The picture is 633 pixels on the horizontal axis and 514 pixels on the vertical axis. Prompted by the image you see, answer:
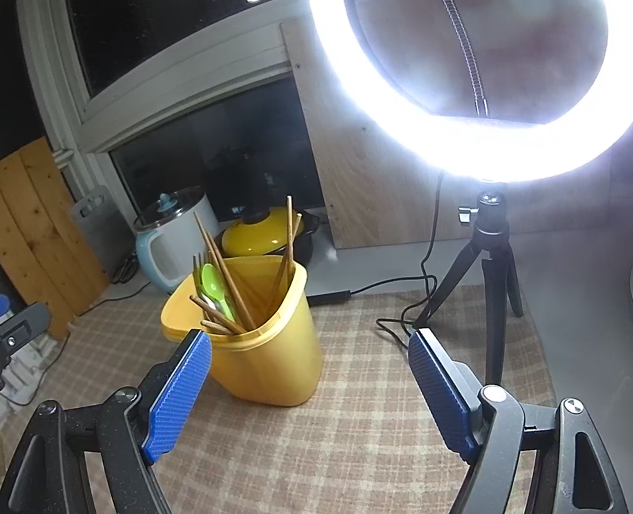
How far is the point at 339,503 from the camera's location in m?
0.213

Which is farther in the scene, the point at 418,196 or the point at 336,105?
the point at 418,196

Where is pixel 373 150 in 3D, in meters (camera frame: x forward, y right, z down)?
(0.452, 0.089, -0.167)

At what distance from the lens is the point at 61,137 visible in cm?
56.0

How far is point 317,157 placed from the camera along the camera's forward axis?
480mm

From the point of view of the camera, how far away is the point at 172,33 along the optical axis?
1.435 feet

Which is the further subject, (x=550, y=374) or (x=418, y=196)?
(x=418, y=196)

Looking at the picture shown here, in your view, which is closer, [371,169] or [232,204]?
[371,169]

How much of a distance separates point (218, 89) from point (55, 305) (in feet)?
2.038

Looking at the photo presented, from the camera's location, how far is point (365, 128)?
0.438 meters

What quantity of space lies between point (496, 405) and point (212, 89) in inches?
23.92

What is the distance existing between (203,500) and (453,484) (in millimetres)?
250

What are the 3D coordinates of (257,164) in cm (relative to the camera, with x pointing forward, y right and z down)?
(63.1, -12.8, -20.1)

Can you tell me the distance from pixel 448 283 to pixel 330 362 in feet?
0.556

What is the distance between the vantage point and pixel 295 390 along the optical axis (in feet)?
0.973

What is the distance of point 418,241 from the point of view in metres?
0.512

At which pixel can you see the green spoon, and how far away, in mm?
(214, 288), 335 mm

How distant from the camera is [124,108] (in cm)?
52.9
